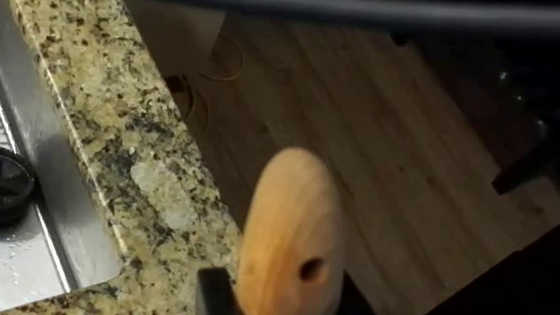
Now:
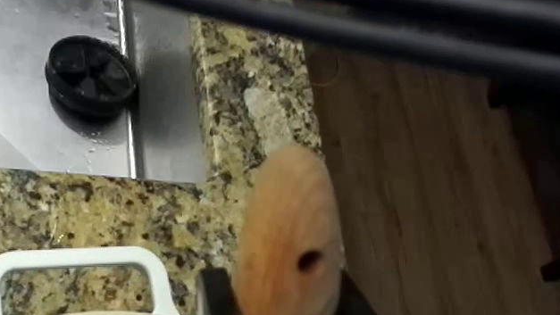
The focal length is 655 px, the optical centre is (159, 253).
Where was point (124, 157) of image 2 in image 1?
[45, 251]
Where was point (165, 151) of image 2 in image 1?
[80, 238]
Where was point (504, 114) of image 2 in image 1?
[412, 48]
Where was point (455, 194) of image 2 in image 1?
[390, 139]
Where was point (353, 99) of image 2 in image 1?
[265, 81]
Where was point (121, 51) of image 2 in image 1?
[11, 147]
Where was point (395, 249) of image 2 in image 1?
[350, 212]
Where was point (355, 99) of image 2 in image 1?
[267, 81]
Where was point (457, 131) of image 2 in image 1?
[373, 79]
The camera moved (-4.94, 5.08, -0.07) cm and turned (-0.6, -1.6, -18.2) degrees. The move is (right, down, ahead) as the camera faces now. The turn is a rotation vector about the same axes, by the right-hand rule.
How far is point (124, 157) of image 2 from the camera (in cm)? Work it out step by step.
In image 1: (45, 251)
Lens distortion: small
Corrected for the turn = (45, 251) rotated by (0.6, 1.6, 18.2) degrees = (71, 212)
Shift in y = 212 − 157 = 55 px
Pixels from centre = 212 − 253 = -41 px
Depth = (focal length × move down − pixels from centre × move ahead) / shift = (655 × 5.08 − (-41) × (-0.07)) / 55 = (3327.4 − 2.87) / 55 = 3324.53 / 55 = 60.4 cm
